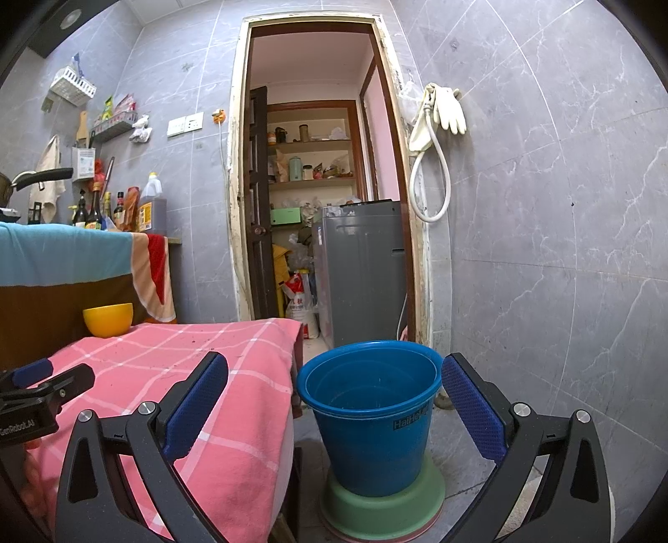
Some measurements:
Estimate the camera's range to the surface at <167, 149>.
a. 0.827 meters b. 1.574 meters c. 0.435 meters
a.
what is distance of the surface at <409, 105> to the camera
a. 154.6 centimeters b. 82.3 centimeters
b.
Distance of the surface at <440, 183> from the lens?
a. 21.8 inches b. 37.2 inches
b.
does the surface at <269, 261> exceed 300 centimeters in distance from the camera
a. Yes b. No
b.
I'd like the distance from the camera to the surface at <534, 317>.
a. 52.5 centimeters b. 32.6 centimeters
a.
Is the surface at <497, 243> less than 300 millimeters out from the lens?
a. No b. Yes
a.
